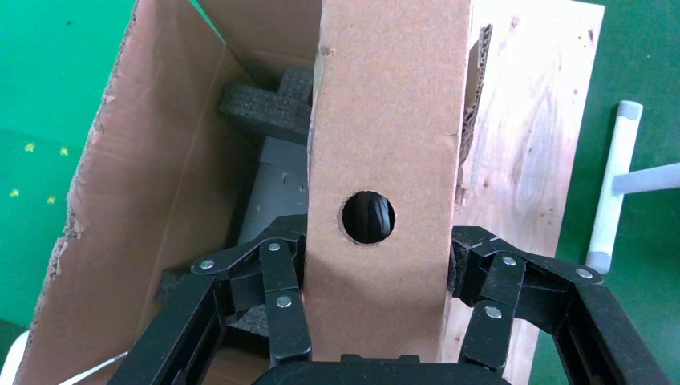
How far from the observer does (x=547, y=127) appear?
934mm

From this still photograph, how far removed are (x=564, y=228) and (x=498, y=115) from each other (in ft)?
1.240

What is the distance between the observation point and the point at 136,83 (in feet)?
1.069

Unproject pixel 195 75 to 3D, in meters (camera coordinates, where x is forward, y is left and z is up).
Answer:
(0.405, 0.171, 0.140)

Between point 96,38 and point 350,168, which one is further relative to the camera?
point 96,38

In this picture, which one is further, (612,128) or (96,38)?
(612,128)

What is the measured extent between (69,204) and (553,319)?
1.155 ft

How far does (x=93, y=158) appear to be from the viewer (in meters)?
0.302

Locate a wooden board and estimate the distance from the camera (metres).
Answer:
[525, 152], 0.937 metres

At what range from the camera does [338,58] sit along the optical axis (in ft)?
0.369

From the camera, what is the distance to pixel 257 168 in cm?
54.7

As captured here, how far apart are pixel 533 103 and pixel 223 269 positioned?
1.035 m

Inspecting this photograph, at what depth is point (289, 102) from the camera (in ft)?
1.449

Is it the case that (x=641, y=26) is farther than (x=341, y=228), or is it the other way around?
(x=641, y=26)

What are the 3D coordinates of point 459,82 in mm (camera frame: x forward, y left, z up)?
(111, -37, 36)

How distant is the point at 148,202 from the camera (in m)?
0.384

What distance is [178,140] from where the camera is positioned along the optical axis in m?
0.408

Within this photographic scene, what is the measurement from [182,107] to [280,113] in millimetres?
113
